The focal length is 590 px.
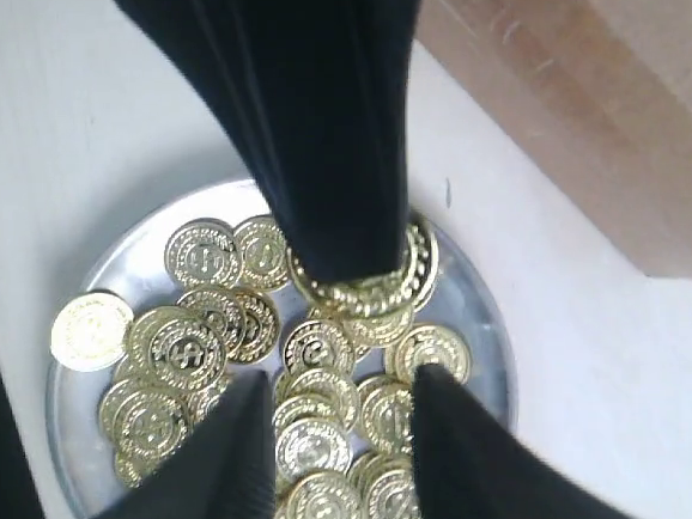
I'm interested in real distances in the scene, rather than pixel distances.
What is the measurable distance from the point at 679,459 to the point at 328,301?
186mm

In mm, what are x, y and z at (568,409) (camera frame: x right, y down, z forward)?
(106, 72, 289)

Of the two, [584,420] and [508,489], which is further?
[584,420]

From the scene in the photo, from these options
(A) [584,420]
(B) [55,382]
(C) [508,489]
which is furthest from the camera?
(A) [584,420]

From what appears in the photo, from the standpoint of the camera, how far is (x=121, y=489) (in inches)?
10.37

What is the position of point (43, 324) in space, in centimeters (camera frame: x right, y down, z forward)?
(-13.6, 2.9, 26.5)

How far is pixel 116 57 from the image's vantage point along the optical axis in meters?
0.269

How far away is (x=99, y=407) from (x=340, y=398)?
0.107 metres

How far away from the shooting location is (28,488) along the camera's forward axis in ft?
0.867

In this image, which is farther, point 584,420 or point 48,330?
point 584,420

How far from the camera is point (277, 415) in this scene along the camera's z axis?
96mm

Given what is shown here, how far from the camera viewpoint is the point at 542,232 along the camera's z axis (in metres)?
0.290

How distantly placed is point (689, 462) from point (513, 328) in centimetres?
10.8

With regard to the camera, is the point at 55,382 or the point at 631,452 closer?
the point at 55,382

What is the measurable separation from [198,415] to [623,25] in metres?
0.224

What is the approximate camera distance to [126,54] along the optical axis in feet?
0.885

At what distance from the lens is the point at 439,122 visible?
286mm

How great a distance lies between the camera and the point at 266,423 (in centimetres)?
9.3

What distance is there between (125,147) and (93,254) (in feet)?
0.167

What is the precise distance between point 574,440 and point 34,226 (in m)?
0.270

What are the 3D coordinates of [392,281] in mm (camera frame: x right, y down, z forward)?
(21, 10, 275)

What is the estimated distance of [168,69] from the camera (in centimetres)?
27.2

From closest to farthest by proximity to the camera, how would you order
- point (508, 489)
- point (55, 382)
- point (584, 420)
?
point (508, 489)
point (55, 382)
point (584, 420)
